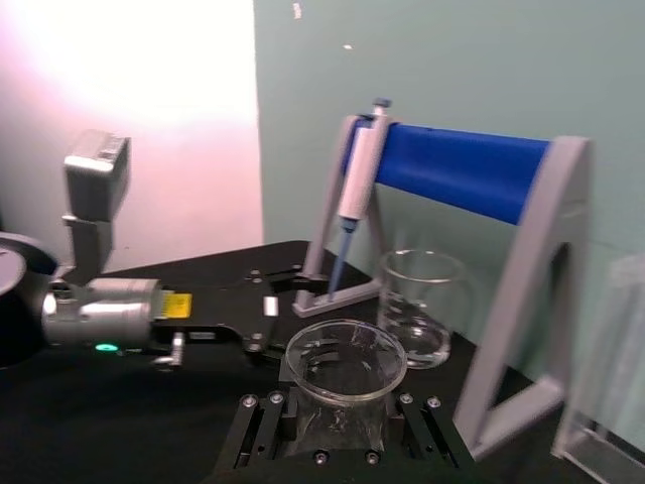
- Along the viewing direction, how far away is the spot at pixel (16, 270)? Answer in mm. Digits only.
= 287
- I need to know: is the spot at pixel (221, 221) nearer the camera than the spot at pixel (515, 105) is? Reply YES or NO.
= NO
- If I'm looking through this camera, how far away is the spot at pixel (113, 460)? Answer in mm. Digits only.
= 337
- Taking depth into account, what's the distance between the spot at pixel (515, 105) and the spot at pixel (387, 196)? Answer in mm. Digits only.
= 237
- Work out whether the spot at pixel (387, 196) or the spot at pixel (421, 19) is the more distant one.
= spot at pixel (387, 196)
